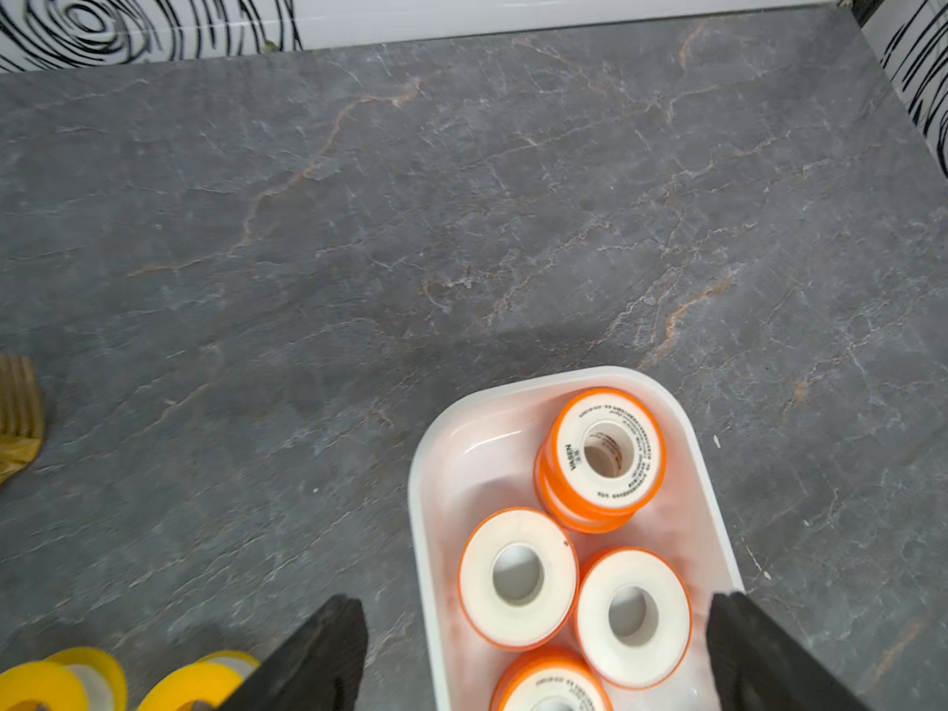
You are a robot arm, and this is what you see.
**Question:** Is the gold fork near (x=12, y=379) positioned less than 50 centimeters from the arm's fingertips?
**Answer:** Yes.

